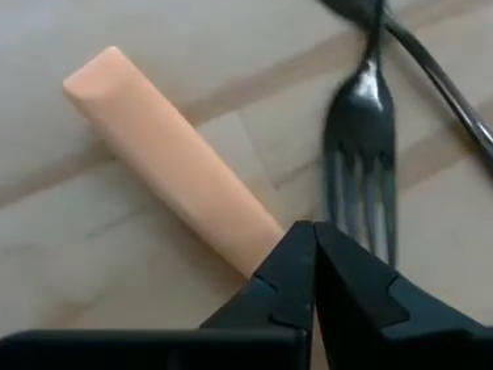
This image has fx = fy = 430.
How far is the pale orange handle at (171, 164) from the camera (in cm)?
10.6
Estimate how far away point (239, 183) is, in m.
0.107
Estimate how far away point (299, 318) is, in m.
0.060
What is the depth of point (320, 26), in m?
0.125
